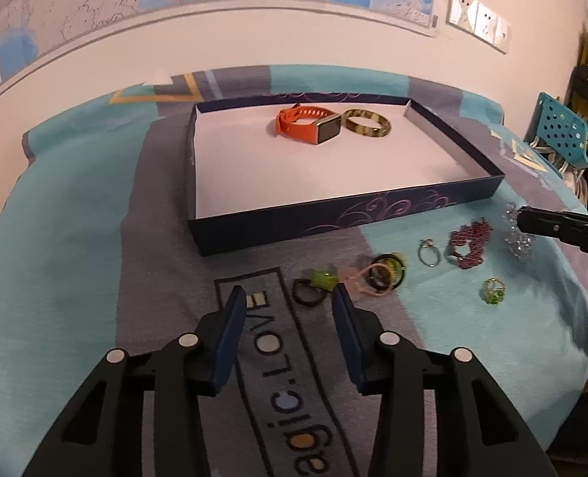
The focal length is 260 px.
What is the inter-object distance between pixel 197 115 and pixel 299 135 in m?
0.12

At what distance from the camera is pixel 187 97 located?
0.30 metres

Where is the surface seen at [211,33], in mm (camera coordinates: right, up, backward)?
(-113, 280, -250)

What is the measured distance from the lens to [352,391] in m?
0.11

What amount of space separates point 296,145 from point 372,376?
0.21 meters

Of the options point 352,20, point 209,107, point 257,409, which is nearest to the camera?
point 257,409

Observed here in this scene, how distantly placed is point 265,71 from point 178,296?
0.32m

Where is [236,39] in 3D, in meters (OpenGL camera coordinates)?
(-0.079, 0.277, -0.269)

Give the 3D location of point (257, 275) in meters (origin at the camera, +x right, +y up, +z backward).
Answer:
(-0.021, -0.022, -0.147)

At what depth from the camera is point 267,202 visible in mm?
183

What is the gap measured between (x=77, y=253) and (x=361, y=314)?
7.69 inches

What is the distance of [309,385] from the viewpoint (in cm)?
10.9

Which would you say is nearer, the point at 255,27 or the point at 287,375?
the point at 287,375

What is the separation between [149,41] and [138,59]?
31 mm

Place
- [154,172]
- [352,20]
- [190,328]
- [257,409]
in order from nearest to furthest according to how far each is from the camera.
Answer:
[257,409]
[190,328]
[154,172]
[352,20]

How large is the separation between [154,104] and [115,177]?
16.0 centimetres

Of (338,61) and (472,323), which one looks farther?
(338,61)

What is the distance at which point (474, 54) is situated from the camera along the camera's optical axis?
337 millimetres

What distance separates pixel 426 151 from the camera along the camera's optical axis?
0.26 metres

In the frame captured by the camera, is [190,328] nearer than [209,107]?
Yes

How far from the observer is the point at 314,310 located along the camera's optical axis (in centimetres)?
13.5

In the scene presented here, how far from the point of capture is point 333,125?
237mm

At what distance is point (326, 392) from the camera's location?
10.6 cm
